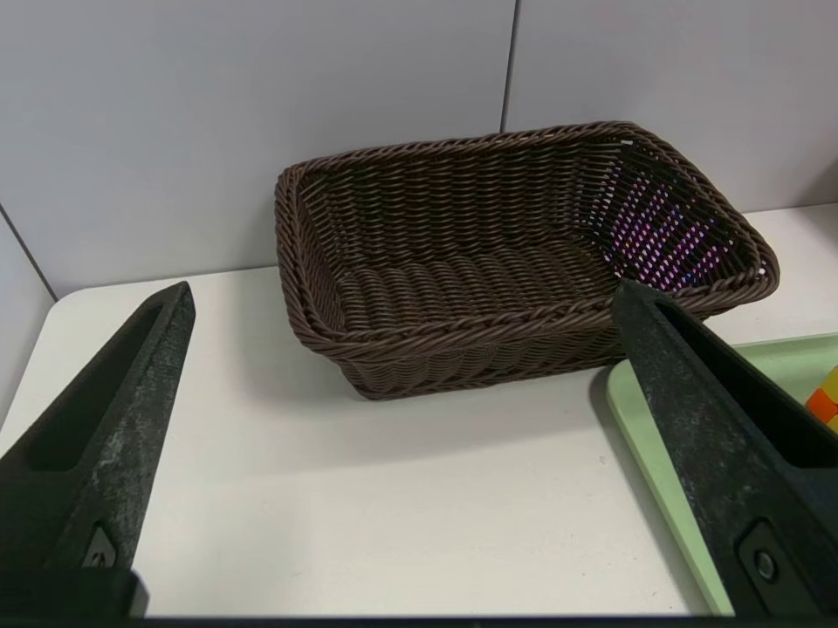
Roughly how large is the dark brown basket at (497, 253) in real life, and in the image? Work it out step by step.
True size ≈ 29.6 cm
Edge pixels: (281, 286), (749, 224)
Size in the image = √((749 − 281)² + (286 − 224)²) = 472 px
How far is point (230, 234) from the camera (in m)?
0.486
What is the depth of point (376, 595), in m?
0.310
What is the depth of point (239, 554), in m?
0.332
